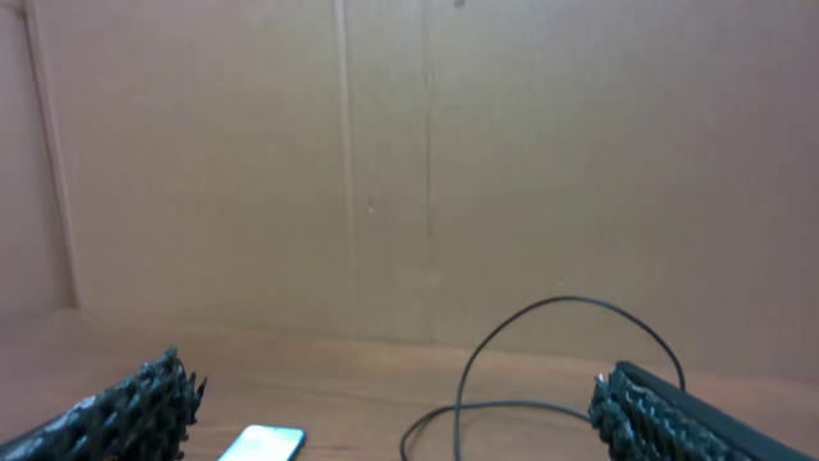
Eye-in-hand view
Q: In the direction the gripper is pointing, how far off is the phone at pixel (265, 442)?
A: roughly 242 millimeters
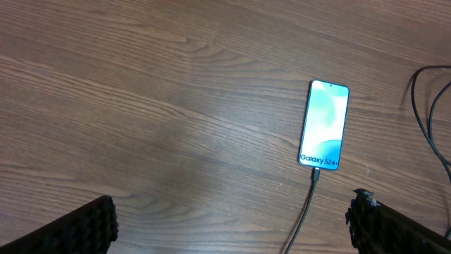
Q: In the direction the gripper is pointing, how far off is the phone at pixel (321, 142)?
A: roughly 288 millimeters
